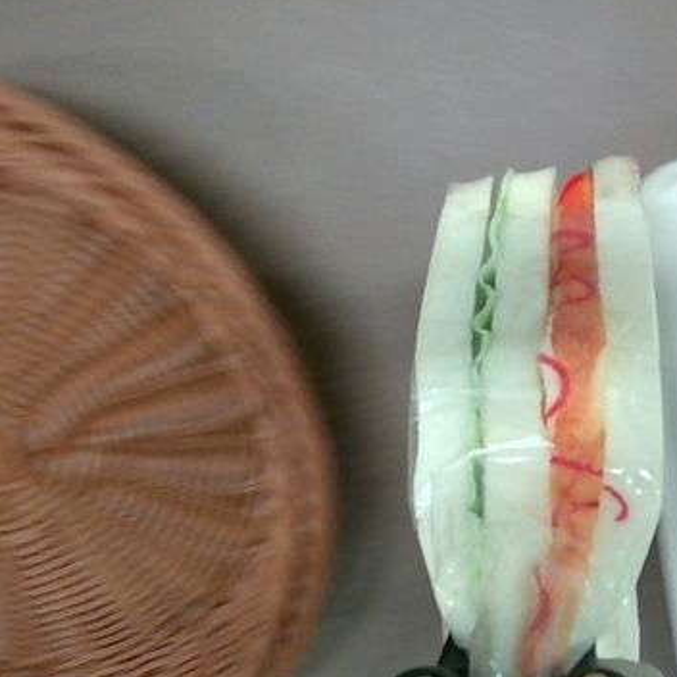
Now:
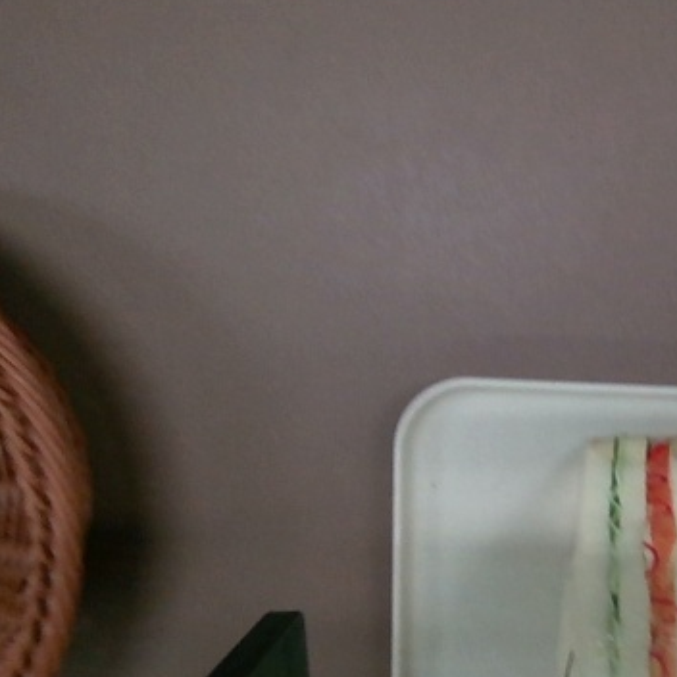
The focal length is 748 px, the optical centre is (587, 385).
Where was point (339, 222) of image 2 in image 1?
out of view
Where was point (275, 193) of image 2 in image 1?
out of view
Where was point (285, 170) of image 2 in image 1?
out of view
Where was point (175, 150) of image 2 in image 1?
out of view
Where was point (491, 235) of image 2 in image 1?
out of view
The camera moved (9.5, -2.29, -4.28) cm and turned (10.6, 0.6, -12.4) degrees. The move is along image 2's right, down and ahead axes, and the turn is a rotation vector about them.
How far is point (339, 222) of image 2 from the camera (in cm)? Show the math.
In image 1: out of view, so can't triangulate
Estimated depth ≈ 33.9 cm
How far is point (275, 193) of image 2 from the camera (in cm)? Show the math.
In image 1: out of view, so can't triangulate
Estimated depth ≈ 33.7 cm
